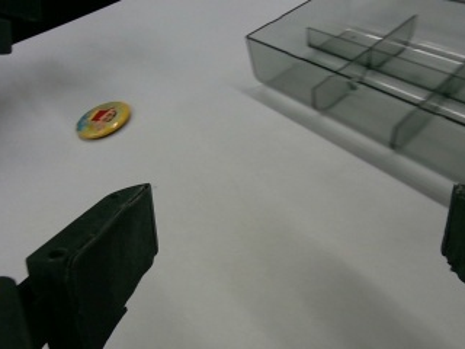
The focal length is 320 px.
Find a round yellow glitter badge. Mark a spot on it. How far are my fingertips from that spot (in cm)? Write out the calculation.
Where the fingertips would meet: at (294, 192), depth ≈ 11.2 cm
Round yellow glitter badge: at (106, 118), depth ≈ 24.6 cm
Ahead = object depth - fingertip depth = 24.6 - 11.2 = 13.4 cm
Right of the fingertips ≈ -13.6 cm
Down from the fingertips ≈ -5.0 cm
Distance = √(ahead² + right² + down²) = √(13.4² + (-13.6)² + (-5.0)²) = 19.7 cm
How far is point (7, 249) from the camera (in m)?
0.183
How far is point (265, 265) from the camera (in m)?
0.156
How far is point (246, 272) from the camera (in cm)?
15.4
